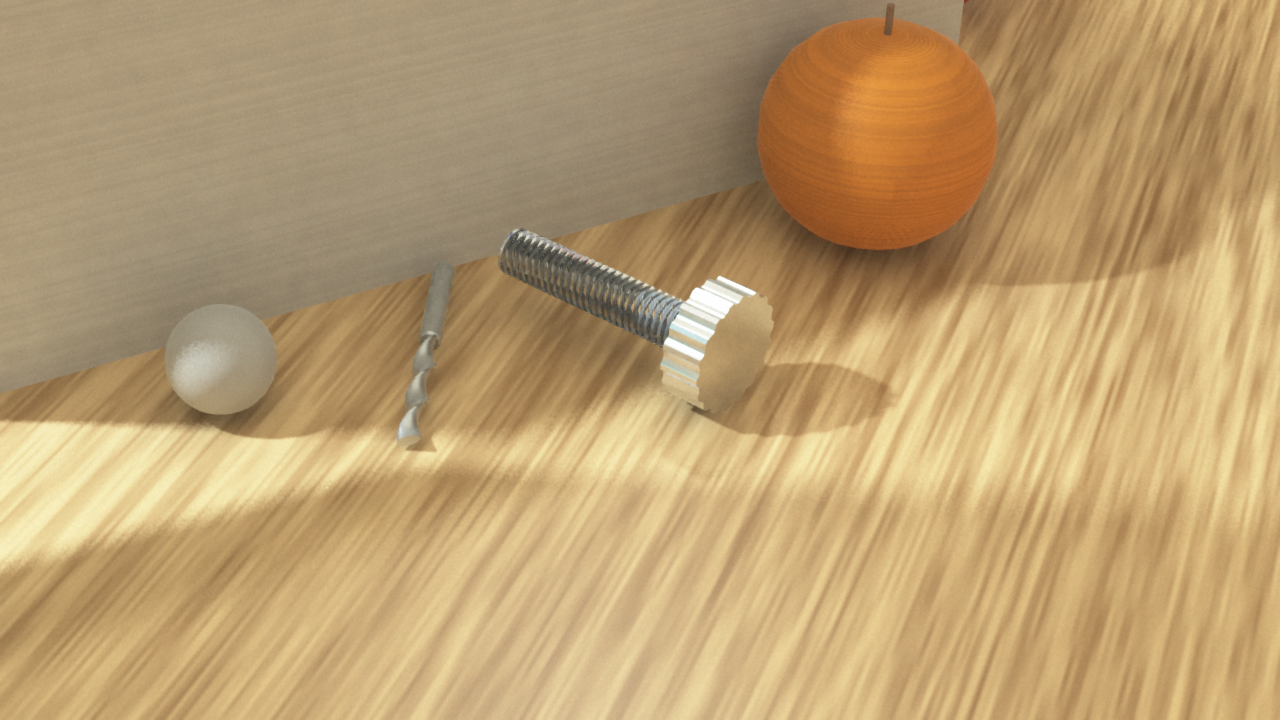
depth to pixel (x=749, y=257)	73.4 cm
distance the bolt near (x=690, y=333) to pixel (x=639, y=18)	12.6 cm
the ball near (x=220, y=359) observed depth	63.0 cm
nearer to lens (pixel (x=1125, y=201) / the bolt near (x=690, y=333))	the bolt near (x=690, y=333)
